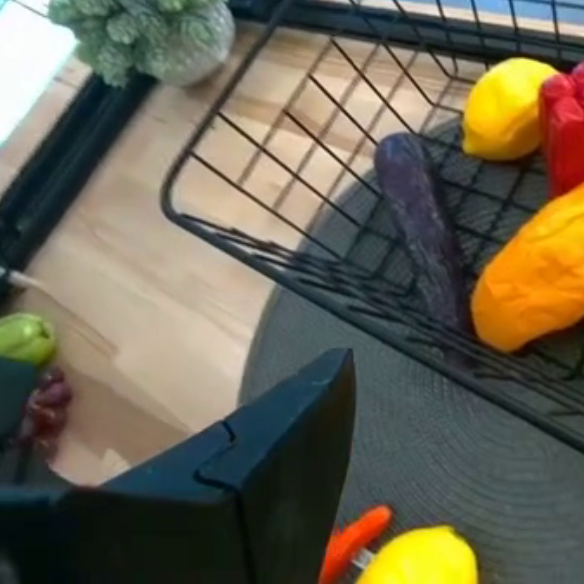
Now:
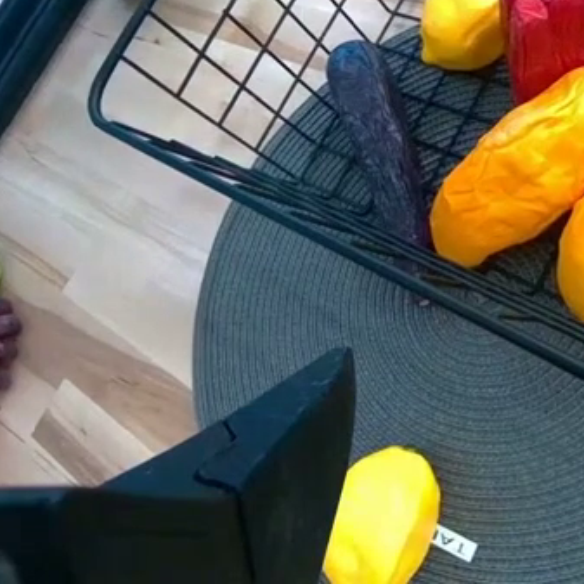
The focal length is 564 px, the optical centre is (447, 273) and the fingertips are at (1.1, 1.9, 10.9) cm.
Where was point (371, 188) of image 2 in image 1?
[414, 270]
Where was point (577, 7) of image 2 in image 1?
out of view
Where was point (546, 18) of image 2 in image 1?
[583, 119]
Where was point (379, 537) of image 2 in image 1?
out of view
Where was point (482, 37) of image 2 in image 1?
[521, 131]
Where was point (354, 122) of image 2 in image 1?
[399, 209]
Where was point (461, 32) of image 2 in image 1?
[502, 127]
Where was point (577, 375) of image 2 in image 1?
out of view
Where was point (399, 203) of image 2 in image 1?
[441, 287]
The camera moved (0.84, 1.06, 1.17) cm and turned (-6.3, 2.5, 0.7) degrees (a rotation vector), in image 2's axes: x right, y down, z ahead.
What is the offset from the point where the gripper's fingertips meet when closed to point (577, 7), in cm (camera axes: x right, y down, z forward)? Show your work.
Same point in image 1: out of view, so can't triangulate
Depth ≈ 25.2 cm
Right of the camera = (x − centre x) × depth ÷ focal length = (577 − 447) × 25.2 ÷ 564 = 5.8 cm
Down from the camera = (y − centre y) × depth ÷ focal length = (7 − 273) × 25.2 ÷ 564 = -11.9 cm
From the fingertips = (right, down, depth) − fingertips = (5.8, -11.9, 25.2) − (1.1, 1.9, 10.9) = (4.7, -13.8, 14.3) cm
Between the fingers? no
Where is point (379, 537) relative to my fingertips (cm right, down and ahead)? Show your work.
Same point in image 1: out of view, so can't triangulate
Depth ≈ 24.2 cm
Right of the camera = (x − centre x) × depth ÷ focal length = (379 − 447) × 24.2 ÷ 564 = -2.9 cm
Down from the camera = (y − centre y) × depth ÷ focal length = (537 − 273) × 24.2 ÷ 564 = 11.3 cm
From the fingertips = (right, down, depth) − fingertips = (-2.9, 11.3, 24.2) − (1.1, 1.9, 10.9) = (-4.0, 9.4, 13.3) cm
Between the fingers? no
